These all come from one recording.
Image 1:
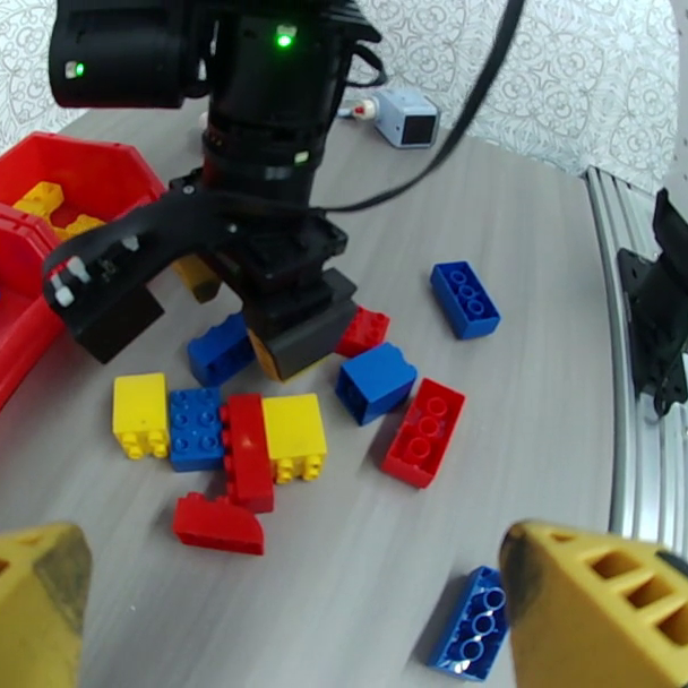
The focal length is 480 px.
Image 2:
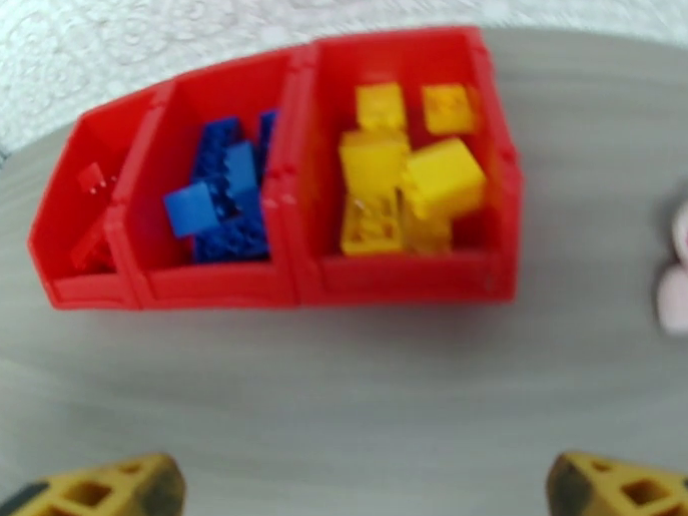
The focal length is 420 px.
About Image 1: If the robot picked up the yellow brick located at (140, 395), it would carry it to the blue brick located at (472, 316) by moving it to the right in the frame.
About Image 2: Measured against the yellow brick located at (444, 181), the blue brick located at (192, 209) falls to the left in the image.
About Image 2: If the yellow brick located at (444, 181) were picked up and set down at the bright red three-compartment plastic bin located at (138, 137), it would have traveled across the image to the left.
